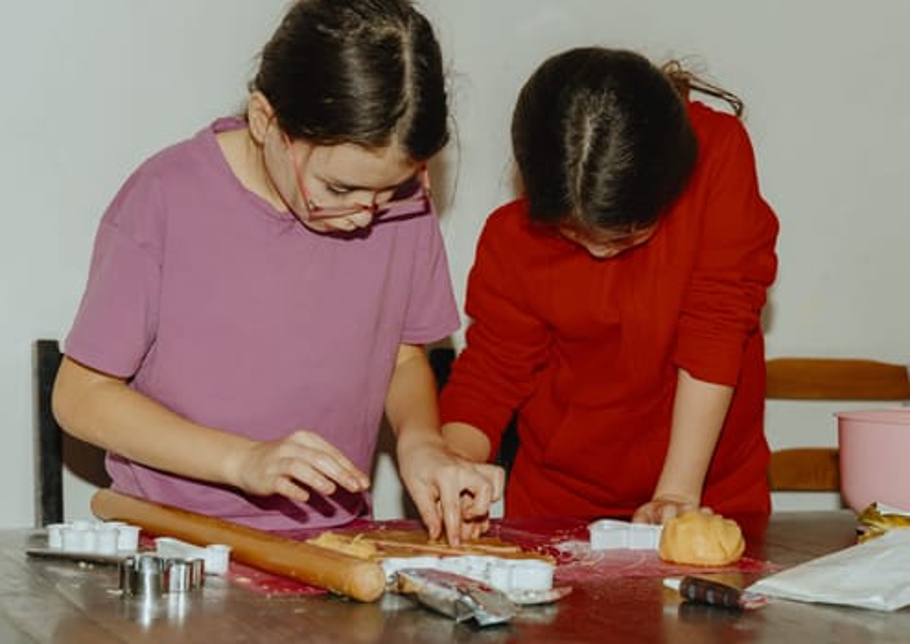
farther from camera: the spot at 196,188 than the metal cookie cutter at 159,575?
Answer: Yes
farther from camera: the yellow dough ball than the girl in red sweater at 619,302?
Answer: No
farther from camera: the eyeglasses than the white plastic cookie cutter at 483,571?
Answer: Yes
